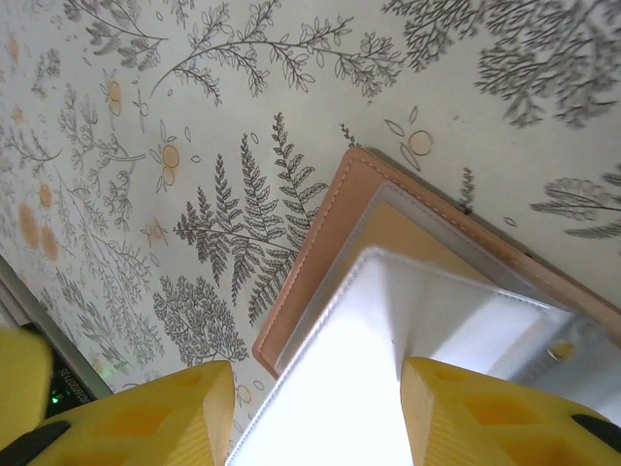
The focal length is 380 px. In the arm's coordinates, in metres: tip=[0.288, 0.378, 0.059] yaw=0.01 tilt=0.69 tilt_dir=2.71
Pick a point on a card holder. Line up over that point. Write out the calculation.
Card holder: at (320, 244)
Going straight down, the gripper lands at: (370, 338)
Offset right in the image ≈ -0.028 m
Offset up in the image ≈ 0.023 m
Image right, in the arm's axes = (cos(yaw), sin(yaw)) = (cos(0.01), sin(0.01)) = (1.000, 0.010)
Image up, in the arm's axes = (-sin(yaw), cos(yaw)) = (-0.010, 1.000)
Move = offset right × image right + offset up × image up = -0.028 × (1.000, 0.010) + 0.023 × (-0.010, 1.000) = (-0.028, 0.023) m
New position = tip + move = (0.288, 0.378) + (-0.028, 0.023) = (0.260, 0.401) m
Length of the move = √((-0.028)² + 0.023²) = 0.036 m
Lined up before moving (within 0.02 m)? 0.036 ≥ 0.02, so no
